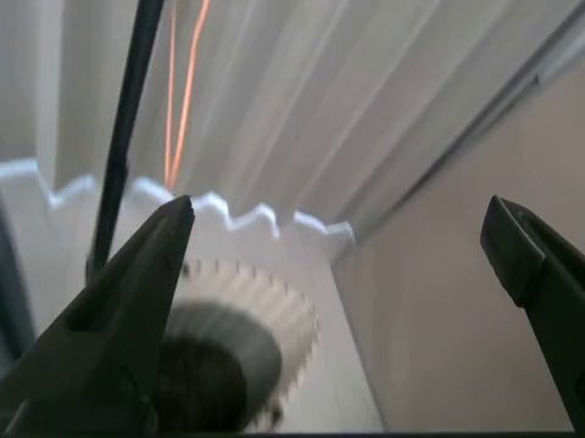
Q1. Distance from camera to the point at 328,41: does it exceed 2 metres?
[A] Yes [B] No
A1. B

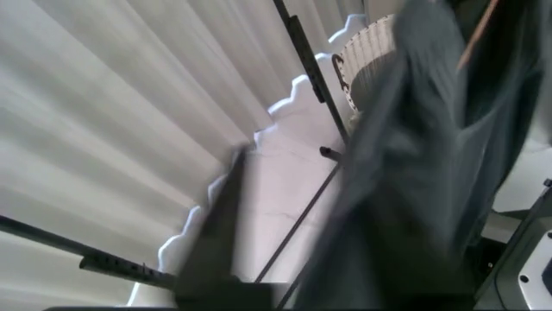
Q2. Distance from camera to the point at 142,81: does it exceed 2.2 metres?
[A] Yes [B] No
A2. B

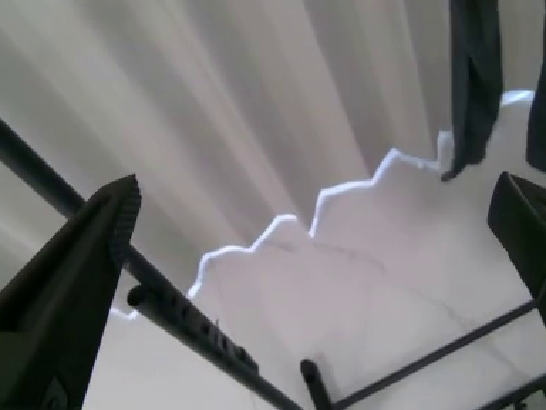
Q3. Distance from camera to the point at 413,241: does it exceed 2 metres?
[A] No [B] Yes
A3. A

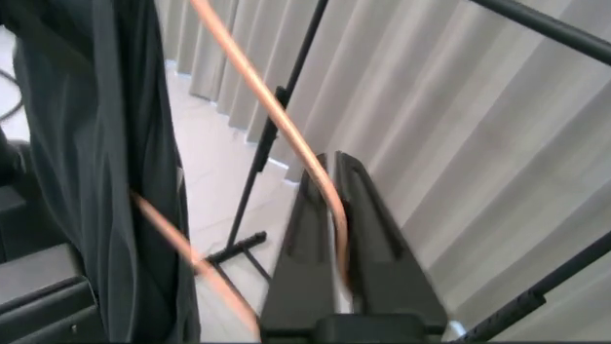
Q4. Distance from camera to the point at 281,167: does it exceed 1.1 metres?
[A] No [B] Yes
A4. B

